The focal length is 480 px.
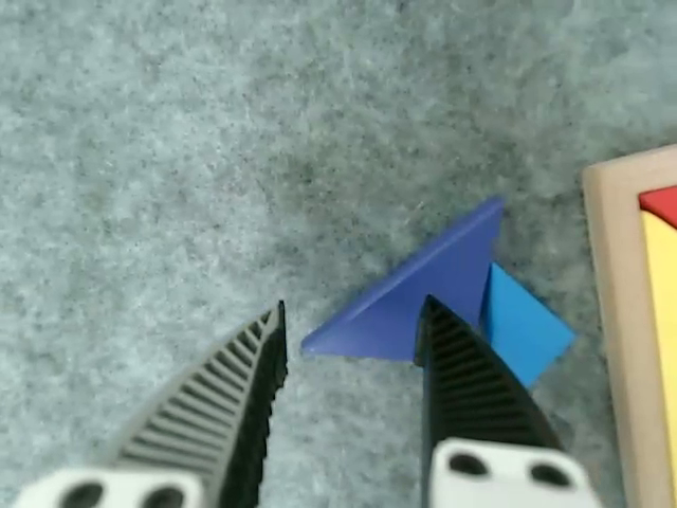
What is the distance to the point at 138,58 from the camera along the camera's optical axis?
0.394 ft

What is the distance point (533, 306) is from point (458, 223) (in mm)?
29

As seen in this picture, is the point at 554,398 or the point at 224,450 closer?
the point at 224,450

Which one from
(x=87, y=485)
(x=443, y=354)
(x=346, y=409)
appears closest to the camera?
(x=87, y=485)

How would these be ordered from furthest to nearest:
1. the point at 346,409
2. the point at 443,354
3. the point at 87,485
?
the point at 346,409 > the point at 443,354 > the point at 87,485

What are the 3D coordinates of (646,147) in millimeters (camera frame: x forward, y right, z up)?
(126, 83, 26)

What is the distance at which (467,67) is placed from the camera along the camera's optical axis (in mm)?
121

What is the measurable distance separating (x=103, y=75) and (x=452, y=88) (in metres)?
0.09

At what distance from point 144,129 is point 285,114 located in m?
0.04

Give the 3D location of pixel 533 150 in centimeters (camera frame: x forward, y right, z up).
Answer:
(12.5, 5.3, 2.5)

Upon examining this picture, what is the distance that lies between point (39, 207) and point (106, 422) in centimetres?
6.2

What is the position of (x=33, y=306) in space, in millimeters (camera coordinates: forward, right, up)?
(129, -78, -15)

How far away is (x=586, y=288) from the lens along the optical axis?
0.13 metres

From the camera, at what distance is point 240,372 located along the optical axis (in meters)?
0.10

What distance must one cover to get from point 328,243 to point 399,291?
0.074 feet

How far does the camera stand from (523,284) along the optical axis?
0.433ft

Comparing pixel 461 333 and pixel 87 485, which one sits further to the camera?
pixel 461 333

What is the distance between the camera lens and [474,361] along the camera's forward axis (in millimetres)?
99

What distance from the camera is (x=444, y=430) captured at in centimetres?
8.2

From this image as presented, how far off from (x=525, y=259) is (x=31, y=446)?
0.15 meters

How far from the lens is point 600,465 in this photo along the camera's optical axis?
0.14 m

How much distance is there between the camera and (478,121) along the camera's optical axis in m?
0.12
